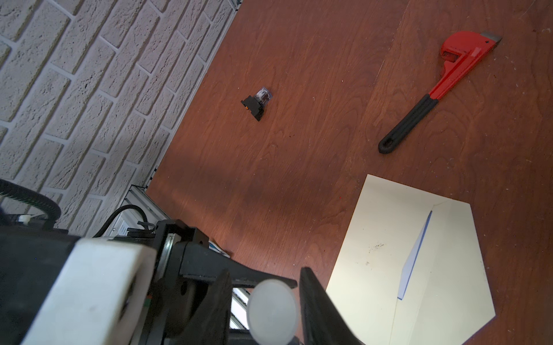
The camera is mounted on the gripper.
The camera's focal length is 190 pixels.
[request] To find the letter at (414, 256) in a copy of this photo flipped top-to-bottom, should you look on the right or left?
[a] right
[b] left
[reply] [a]
[request] Say someone nudges the envelope at (389, 254) straight toward the middle of the picture. Would it slide left or right?
[a] left
[b] right
[reply] [a]
[request] With the least rotation, the arm should get the letter at (414, 256) off the edge of the image. Should the camera yaw left or right?
[a] left
[b] right
[reply] [a]
